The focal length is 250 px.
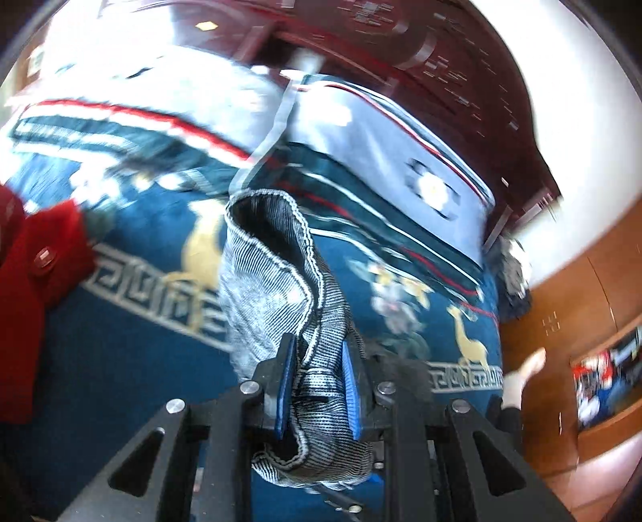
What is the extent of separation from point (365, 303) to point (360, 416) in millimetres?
365

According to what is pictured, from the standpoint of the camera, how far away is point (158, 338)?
8.87 inches

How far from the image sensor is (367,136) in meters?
0.46

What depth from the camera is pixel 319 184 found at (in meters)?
0.43

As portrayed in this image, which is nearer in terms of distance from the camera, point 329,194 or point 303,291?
point 303,291

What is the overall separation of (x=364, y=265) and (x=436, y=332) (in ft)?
0.74

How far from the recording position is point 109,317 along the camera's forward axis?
202mm

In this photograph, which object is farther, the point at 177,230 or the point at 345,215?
the point at 345,215

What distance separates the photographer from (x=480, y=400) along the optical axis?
454 mm

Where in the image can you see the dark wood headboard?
(401,35)

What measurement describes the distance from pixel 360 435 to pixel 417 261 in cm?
53.4

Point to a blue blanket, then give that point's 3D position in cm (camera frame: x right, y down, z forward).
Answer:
[120, 361], at (-21.0, 9.2, 18.9)

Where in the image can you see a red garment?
(35, 288)

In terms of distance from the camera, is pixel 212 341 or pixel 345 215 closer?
pixel 212 341

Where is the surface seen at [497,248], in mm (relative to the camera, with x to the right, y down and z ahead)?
(714, -107, 783)

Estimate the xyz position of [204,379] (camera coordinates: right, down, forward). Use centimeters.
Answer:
(-12.3, 11.3, 23.1)

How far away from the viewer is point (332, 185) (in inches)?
17.25

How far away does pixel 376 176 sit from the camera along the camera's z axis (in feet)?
1.56

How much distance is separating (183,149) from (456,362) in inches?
26.44

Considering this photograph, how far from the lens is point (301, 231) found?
0.14 metres
